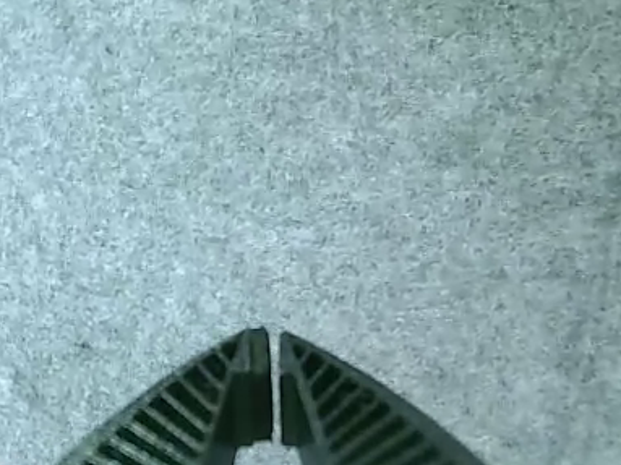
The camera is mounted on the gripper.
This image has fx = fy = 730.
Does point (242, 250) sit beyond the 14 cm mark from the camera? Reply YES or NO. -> YES.
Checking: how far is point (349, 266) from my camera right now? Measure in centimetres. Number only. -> 30.3
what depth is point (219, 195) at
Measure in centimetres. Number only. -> 33.1
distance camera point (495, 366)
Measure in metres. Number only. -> 0.275
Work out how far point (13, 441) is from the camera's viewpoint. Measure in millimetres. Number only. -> 374
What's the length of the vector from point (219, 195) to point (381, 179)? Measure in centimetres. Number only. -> 7.8
